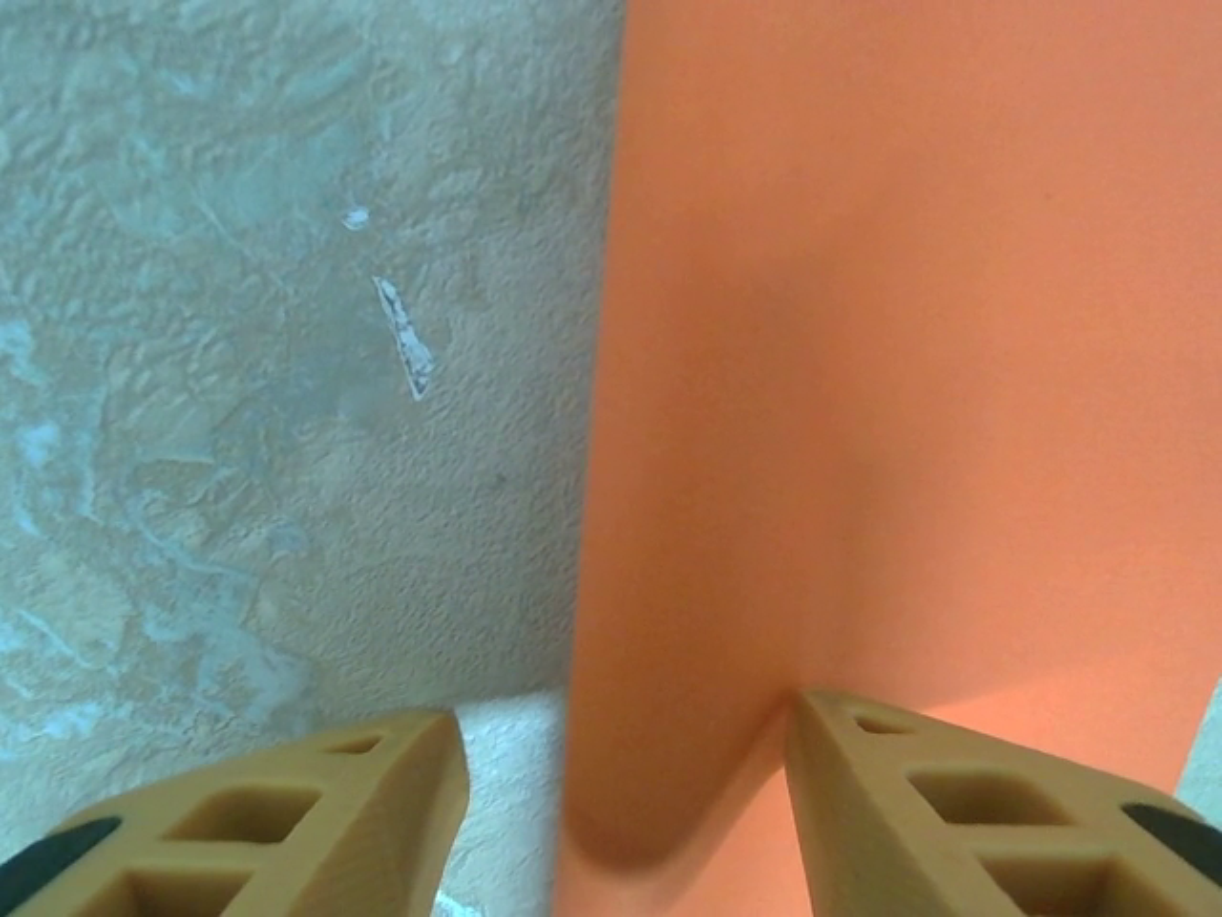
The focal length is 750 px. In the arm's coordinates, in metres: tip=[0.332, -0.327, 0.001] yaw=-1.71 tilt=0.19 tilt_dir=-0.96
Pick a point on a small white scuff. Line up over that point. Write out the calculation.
Small white scuff: at (417, 358)
Where the gripper would land: (609, 725)
Offset right in the picture ≈ -0.020 m
Offset up in the picture ≈ 0.048 m
Picture right, in the arm's axes = (cos(yaw), sin(yaw)) = (cos(-1.71), sin(-1.71)) = (-0.139, -0.990)
Picture up, in the arm's axes = (-sin(yaw), cos(yaw)) = (0.990, -0.139)
Move = offset right × picture right + offset up × picture up = -0.020 × (-0.139, -0.990) + 0.048 × (0.990, -0.139) = (0.050, 0.013) m
New position = tip + move = (0.332, -0.327) + (0.050, 0.013) = (0.382, -0.314) m
Distance to move = √(0.050² + 0.013²) = 0.052 m
Lined up before moving (within 0.02 m)? 0.052 ≥ 0.02, so no
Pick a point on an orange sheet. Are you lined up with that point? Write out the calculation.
Orange sheet: at (905, 463)
Where the gripper would land: (609, 725)
Offset right in the picture ≈ 0.032 m
Offset up in the picture ≈ 0.035 m
Picture right, in the arm's axes = (cos(yaw), sin(yaw)) = (cos(-1.71), sin(-1.71)) = (-0.139, -0.990)
Picture up, in the arm's axes = (-sin(yaw), cos(yaw)) = (0.990, -0.139)
Move = offset right × picture right + offset up × picture up = 0.032 × (-0.139, -0.990) + 0.035 × (0.990, -0.139) = (0.030, -0.037) m
New position = tip + move = (0.332, -0.327) + (0.030, -0.037) = (0.362, -0.364) m
Distance to move = √(0.030² + (-0.037)²) = 0.048 m
Lined up (within 0.02 m)? 0.048 ≥ 0.02, so no
